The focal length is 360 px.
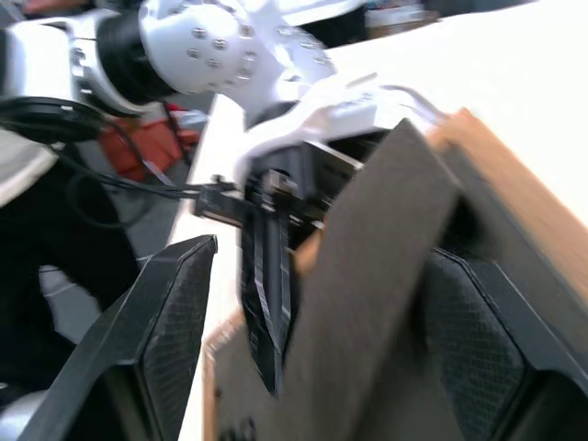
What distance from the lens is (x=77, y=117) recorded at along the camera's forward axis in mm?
218

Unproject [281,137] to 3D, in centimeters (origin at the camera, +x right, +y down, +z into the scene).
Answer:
(-0.3, -3.5, 15.4)

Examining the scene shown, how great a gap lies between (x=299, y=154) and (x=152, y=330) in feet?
0.352

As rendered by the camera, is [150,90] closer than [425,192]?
No

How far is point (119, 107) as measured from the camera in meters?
0.228

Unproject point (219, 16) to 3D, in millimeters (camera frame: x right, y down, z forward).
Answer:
(-36, -106, 186)

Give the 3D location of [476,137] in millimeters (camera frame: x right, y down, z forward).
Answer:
(53, -23, 102)

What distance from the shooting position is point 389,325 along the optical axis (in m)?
0.084

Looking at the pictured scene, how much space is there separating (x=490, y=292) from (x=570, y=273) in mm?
28

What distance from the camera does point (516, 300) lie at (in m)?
0.068

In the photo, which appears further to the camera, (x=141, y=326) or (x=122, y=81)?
(x=122, y=81)

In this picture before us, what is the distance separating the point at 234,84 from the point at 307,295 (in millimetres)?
143

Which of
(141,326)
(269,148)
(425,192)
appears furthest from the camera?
(269,148)

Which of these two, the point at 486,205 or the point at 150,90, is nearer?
the point at 486,205

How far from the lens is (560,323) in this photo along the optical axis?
3.10 inches

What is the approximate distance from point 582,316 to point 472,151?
1.83 inches

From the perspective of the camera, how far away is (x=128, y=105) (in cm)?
22.9

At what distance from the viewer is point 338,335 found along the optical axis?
9.7 cm

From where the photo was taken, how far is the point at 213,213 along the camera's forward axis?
154 mm

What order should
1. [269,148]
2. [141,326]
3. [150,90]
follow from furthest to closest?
[150,90] → [269,148] → [141,326]

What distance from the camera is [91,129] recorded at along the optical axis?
0.228 metres

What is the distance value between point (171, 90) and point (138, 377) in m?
0.197

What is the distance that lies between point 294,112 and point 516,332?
122 mm
